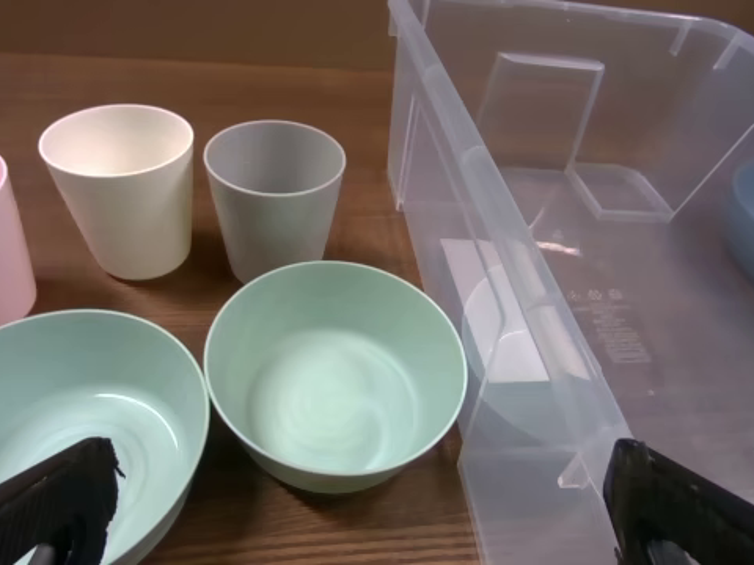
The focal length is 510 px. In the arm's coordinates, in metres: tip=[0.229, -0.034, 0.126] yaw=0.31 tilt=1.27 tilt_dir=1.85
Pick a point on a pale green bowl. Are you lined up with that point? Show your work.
Pale green bowl: pixel (336, 369)
Spot straight below the gripper: below the image
Error right in the image ≈ 0.002 m
Error up in the image ≈ 0.124 m
Image right, in the arm's axes = (cos(yaw), sin(yaw)) = (cos(0.31), sin(0.31)) = (0.952, 0.305)
Image up, in the arm's axes = (-sin(yaw), cos(yaw)) = (-0.305, 0.952)
Move = error right × image right + error up × image up = 0.002 × (0.952, 0.305) + 0.124 × (-0.305, 0.952) = (-0.036, 0.119) m
Goal = tip + move = (0.229, -0.034) + (-0.036, 0.119) = (0.193, 0.085) m
Distance to move = √((-0.036)² + 0.119²) = 0.124 m
Lined up (within 0.02 m)? 0.124 ≥ 0.02, so no
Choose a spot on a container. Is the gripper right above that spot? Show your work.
Container: pixel (588, 115)
Spot straight below the gripper: below the image
Error right in the image ≈ 0.198 m
Error up in the image ≈ 0.366 m
Image right, in the arm's axes = (cos(yaw), sin(yaw)) = (cos(0.31), sin(0.31)) = (0.952, 0.305)
Image up, in the arm's axes = (-sin(yaw), cos(yaw)) = (-0.305, 0.952)
Move = error right × image right + error up × image up = 0.198 × (0.952, 0.305) + 0.366 × (-0.305, 0.952) = (0.077, 0.409) m
Goal = tip + move = (0.229, -0.034) + (0.077, 0.409) = (0.306, 0.375) m
Distance to move = √(0.077² + 0.409²) = 0.416 m
Lined up (within 0.02 m)? 0.416 ≥ 0.02, so no
